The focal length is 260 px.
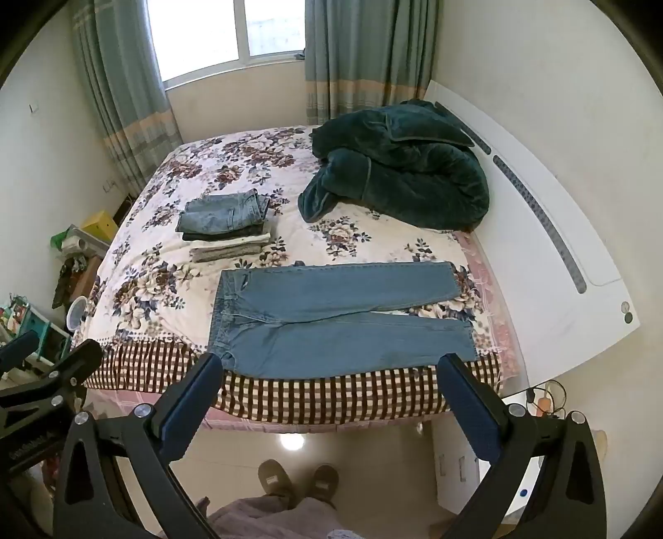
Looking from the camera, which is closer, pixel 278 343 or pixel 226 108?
pixel 278 343

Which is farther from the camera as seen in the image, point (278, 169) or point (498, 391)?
point (278, 169)

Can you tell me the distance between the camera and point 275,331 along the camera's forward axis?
752 millimetres

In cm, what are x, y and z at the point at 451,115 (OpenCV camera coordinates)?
(69.5, -95.1, 112.5)

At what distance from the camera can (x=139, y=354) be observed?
0.675 meters

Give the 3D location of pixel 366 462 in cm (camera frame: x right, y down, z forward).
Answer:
(15.5, 80.1, 91.6)

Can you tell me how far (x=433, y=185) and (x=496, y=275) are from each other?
1.495 feet

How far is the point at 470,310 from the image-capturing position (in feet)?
2.663

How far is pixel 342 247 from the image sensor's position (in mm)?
950

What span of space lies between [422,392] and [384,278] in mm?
405

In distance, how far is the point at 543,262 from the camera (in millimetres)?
659

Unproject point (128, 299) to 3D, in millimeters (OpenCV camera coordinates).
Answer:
(-823, 78, 798)

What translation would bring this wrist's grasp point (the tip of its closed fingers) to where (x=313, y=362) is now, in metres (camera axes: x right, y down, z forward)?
(-0.051, 0.197, 0.572)

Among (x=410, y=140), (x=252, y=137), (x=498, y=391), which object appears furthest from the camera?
(x=252, y=137)

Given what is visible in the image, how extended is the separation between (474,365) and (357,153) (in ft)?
2.909

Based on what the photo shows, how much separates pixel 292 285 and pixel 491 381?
2.422 ft

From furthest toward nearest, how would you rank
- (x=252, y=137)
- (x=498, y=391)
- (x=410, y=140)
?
(x=252, y=137), (x=410, y=140), (x=498, y=391)

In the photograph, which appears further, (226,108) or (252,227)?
(226,108)

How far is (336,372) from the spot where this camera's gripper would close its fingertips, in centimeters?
59.9

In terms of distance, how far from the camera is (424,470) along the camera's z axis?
87.6 centimetres

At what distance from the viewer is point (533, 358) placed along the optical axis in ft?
2.178

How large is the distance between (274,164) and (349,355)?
42.19 inches

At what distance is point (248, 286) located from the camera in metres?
0.839

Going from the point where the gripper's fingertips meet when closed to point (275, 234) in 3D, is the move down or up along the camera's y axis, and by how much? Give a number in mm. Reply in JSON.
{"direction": "up", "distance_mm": 216}

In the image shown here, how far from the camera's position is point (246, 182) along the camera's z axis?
46.36 inches

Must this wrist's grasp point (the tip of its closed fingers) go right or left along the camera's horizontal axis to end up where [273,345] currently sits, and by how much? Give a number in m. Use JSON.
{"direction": "left", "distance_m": 0.171}

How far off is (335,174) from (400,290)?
51.3 cm
